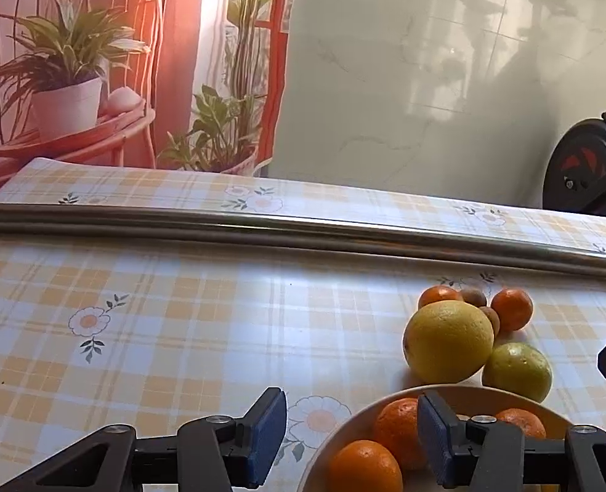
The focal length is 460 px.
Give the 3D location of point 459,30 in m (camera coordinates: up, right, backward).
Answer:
(0.706, 0.480, -1.309)

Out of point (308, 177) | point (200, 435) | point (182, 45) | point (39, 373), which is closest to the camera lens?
point (200, 435)

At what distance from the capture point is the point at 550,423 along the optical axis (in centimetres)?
23.5

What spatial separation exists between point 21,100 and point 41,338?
18.44 inches

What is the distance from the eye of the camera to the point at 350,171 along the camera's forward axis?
154.4 cm

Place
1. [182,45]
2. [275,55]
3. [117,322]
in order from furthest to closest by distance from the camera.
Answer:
[275,55]
[182,45]
[117,322]

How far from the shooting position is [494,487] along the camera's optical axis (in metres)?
0.066

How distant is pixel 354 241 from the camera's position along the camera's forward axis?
40.3cm

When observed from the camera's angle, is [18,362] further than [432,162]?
No

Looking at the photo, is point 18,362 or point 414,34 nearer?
point 18,362

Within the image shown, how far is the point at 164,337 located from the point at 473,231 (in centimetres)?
35.0

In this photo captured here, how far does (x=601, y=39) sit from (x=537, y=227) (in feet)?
4.241

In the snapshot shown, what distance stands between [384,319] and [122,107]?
65.1cm

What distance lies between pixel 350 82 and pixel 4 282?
125.7cm

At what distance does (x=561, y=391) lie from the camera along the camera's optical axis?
11.41 inches

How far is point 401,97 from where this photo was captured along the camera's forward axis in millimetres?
1424

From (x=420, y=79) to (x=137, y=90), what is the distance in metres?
0.947

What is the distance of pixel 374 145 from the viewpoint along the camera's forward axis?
1.505m

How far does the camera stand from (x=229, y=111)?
3.522ft

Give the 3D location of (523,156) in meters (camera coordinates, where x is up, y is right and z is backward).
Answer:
(0.344, 0.796, -1.537)

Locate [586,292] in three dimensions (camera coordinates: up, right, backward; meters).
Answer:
(-0.043, 0.288, -0.405)

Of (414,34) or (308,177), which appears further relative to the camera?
(308,177)

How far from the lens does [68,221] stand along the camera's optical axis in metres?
0.382
